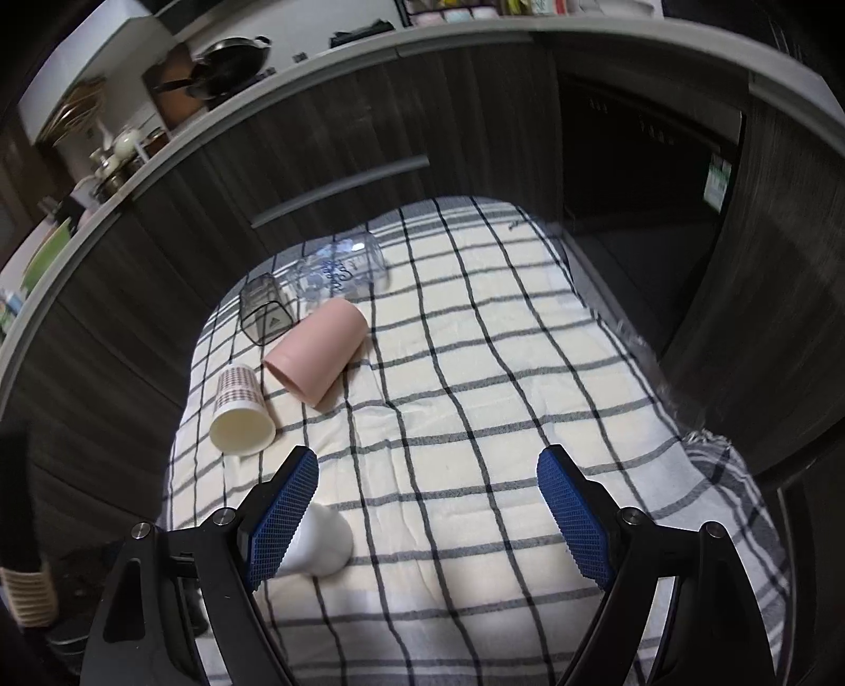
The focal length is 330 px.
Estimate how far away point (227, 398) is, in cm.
28.9
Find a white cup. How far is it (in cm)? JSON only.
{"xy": [242, 429], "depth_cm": 29.5}
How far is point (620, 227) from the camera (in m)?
0.64
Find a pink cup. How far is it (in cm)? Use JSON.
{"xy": [315, 351], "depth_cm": 30.6}
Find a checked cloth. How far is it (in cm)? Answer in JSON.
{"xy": [482, 363], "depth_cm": 32.2}
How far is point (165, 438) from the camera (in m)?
0.76
